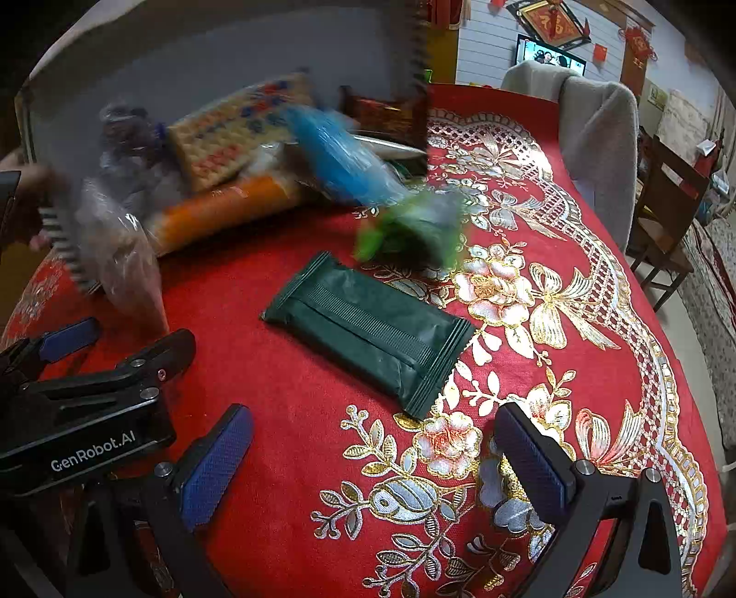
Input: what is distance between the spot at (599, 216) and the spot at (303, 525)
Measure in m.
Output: Close to 0.432 m.
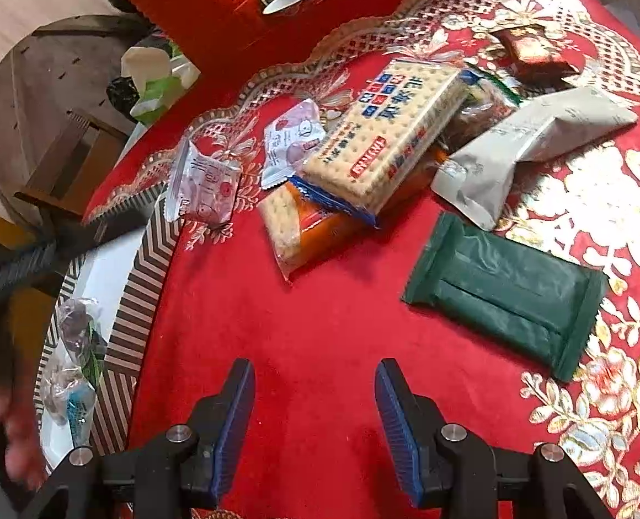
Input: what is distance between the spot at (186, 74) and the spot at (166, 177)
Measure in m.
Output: Close to 0.165 m.
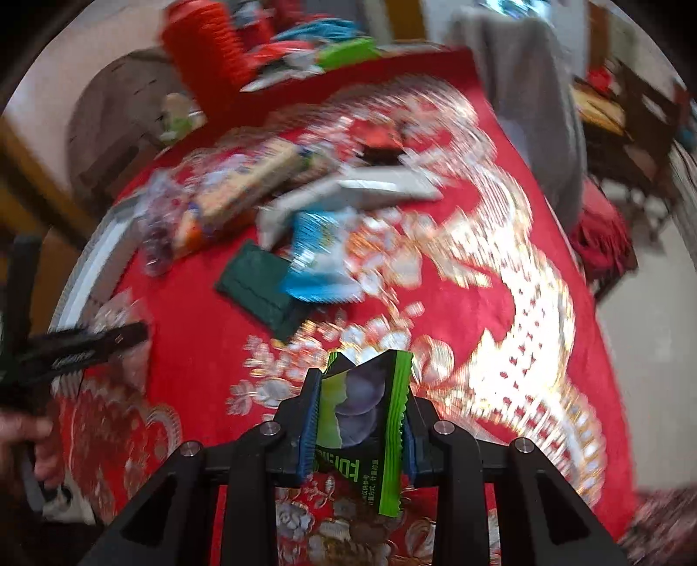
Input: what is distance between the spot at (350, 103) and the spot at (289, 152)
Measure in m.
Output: Close to 0.182 m.
